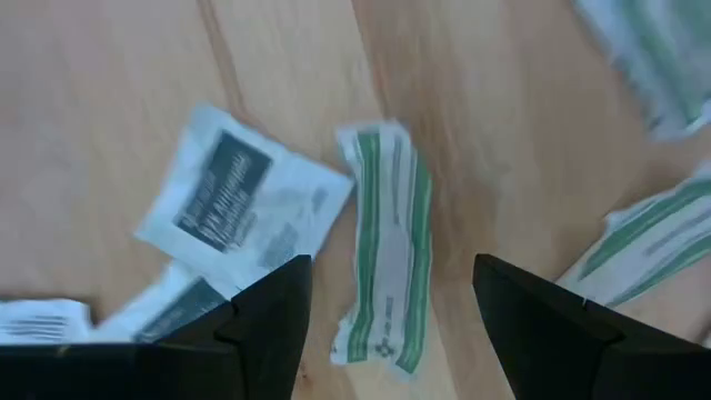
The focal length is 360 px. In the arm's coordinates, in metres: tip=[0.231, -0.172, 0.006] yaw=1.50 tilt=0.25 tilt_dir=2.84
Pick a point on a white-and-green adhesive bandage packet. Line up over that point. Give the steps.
White-and-green adhesive bandage packet: at (383, 323)
Spot straight below the gripper: (387, 258)
Gap right in the image ≈ -0.001 m
Gap up in the image ≈ -0.022 m
Image right, in the arm's axes = (cos(yaw), sin(yaw)) = (cos(1.50), sin(1.50)) = (0.071, 0.997)
Image up, in the arm's axes = (-sin(yaw), cos(yaw)) = (-0.997, 0.071)
Move = gap right × image right + gap up × image up = -0.001 × (0.071, 0.997) + (-0.022) × (-0.997, 0.071) = (0.022, -0.003) m
New position = tip + move = (0.231, -0.172) + (0.022, -0.003) = (0.253, -0.175) m
Length of the move = √(0.022² + (-0.003)²) = 0.022 m
Lined up before the move (within 0.02 m)? 0.022 ≥ 0.02, so no
